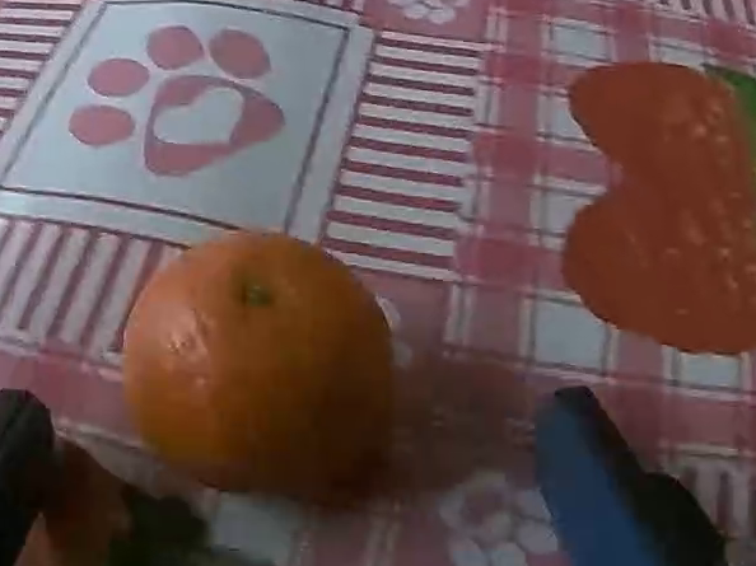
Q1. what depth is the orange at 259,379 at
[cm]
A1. 9.9 cm.

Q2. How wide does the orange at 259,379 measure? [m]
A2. 0.039 m.

